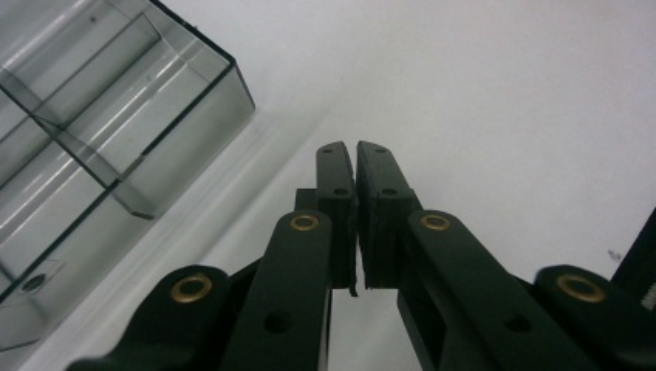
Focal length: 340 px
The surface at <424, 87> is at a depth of 15.6 cm.
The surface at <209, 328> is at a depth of 5.4 cm.
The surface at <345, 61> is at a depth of 16.1 cm.
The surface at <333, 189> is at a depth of 8.8 cm.
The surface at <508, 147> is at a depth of 14.7 cm.
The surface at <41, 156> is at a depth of 14.7 cm.
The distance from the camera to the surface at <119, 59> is 14.5 cm.
